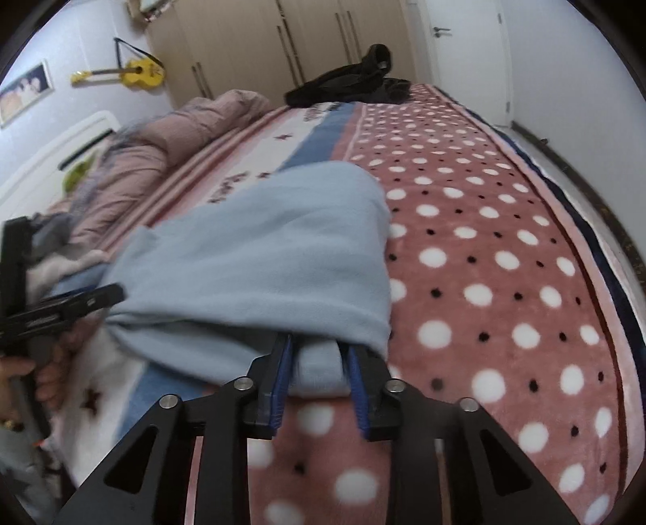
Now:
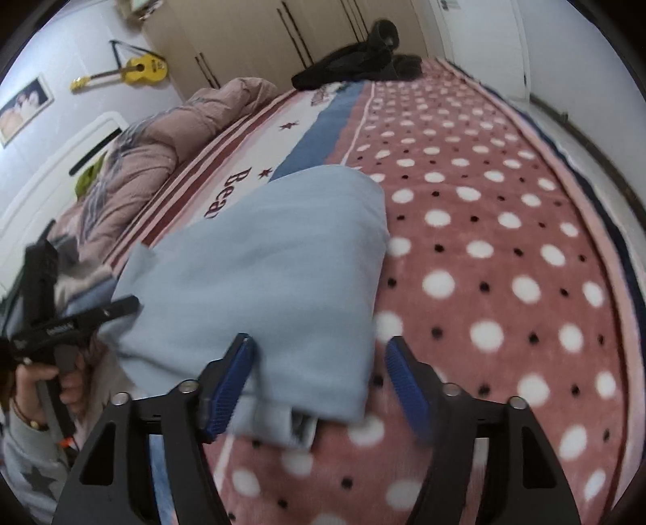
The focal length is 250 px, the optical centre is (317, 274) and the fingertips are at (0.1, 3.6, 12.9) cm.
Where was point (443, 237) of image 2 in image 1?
[433, 224]
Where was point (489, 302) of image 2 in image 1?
[477, 271]
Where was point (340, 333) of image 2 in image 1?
[361, 280]
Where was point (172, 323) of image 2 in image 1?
[183, 289]
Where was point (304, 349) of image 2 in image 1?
[330, 293]
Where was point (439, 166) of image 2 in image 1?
[427, 172]
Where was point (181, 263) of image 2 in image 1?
[187, 242]
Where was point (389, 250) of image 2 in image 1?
[388, 232]
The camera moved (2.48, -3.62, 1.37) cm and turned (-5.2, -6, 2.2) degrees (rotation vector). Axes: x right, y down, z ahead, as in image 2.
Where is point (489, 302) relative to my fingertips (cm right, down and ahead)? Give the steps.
Same point in image 1: (477, 271)
Lens distortion: too large to triangulate
Estimated depth: about 12.0 cm
Right of the camera: about 10.1 cm
Down from the camera: about 1.6 cm
Offset = (right, down, depth) - fingertips = (10.1, 1.6, 12.0) - (0.1, 3.6, 12.9) = (10.0, -2.0, -0.9) cm
Between the fingers? no
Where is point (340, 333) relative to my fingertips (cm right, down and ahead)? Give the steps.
Same point in image 1: (361, 280)
Lens distortion: small
With the camera's turn undone = (361, 280) rotated by (5.2, 6, -2.2) degrees = (389, 255)
Parallax in y = 255 - 333 = -78 px
Pixels from centre = 255 - 274 = -19 px
Depth = (focal length * move down - pixels from centre * move ahead) / parallax = (250 * (-3.62) - (-19) * 1.37) / (-78) = (-905 - (-26.03)) / (-78) = -878.97 / (-78) = 11.3 cm
Right of the camera = (x - centre x) * depth / focal length = (340 - 317) * 11.3 / 250 = 1.0 cm
Down from the camera = (y - centre y) * depth / focal length = (333 - 274) * 11.3 / 250 = 2.7 cm
Offset = (right, down, depth) - fingertips = (1.0, 2.7, 11.3) - (0.1, 3.6, 12.9) = (0.9, -0.9, -1.6) cm
Between the fingers? maybe
